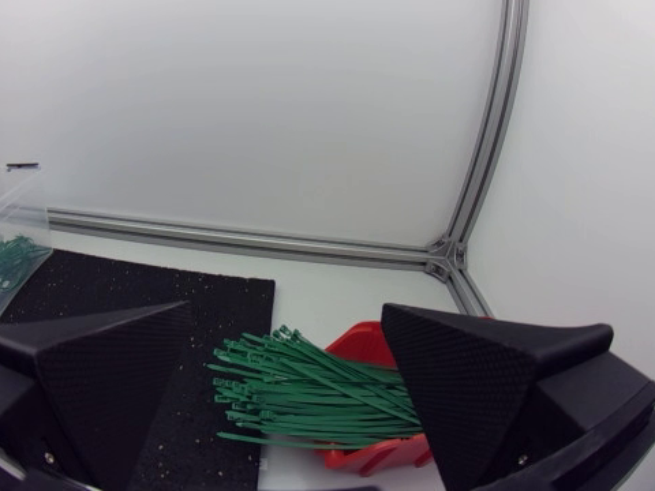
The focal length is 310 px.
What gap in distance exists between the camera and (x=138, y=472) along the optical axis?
21.6 centimetres

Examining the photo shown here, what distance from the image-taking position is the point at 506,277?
1.577ft

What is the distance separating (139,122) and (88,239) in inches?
11.09

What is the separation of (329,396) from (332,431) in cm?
4.0

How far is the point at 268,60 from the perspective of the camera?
441 millimetres

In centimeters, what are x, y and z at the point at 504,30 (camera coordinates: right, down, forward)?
(34.1, -38.1, 39.8)

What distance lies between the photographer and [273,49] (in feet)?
1.414

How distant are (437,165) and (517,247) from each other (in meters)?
0.222

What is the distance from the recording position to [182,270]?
49.8 centimetres

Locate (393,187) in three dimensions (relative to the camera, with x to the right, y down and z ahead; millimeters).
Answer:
(130, -111, 589)

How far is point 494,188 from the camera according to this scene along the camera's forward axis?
0.530 meters

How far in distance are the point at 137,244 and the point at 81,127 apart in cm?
28.3

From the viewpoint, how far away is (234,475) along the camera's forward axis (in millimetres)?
249

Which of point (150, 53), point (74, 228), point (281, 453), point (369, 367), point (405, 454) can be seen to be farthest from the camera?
point (74, 228)

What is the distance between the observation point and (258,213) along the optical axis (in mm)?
599

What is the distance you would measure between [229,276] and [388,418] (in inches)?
13.62

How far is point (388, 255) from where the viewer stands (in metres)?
0.628

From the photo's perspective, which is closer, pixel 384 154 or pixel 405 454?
pixel 405 454

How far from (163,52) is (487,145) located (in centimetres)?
61.0

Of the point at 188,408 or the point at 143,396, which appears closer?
the point at 143,396

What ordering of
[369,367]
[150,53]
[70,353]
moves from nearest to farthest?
[70,353]
[369,367]
[150,53]

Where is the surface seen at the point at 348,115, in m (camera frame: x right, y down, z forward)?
(0.041, -0.225, 0.506)

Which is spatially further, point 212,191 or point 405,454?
point 212,191
